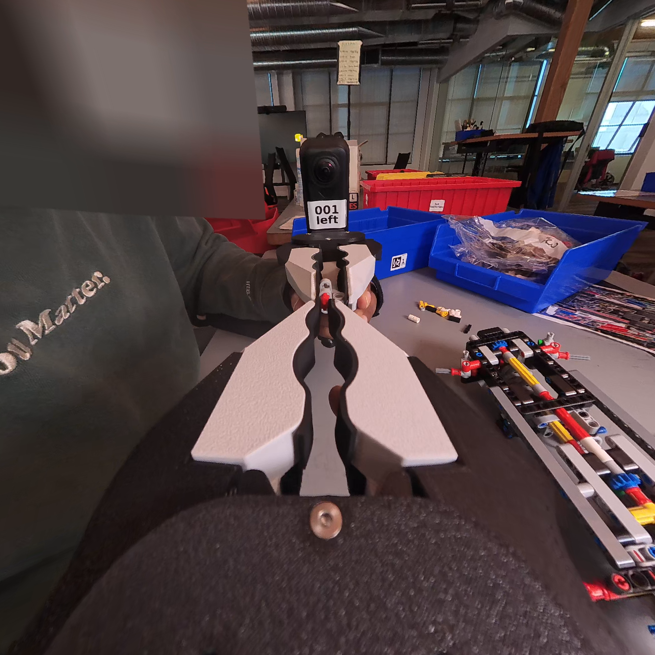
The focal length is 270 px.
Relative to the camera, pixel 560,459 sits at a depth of 228 millimeters.
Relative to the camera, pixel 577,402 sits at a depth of 205 millimeters.
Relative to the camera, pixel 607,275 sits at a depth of 516 millimeters.
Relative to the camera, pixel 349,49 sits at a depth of 2691 millimeters.
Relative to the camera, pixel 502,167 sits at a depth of 3944 millimeters.
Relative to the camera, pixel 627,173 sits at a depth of 3735 millimeters.
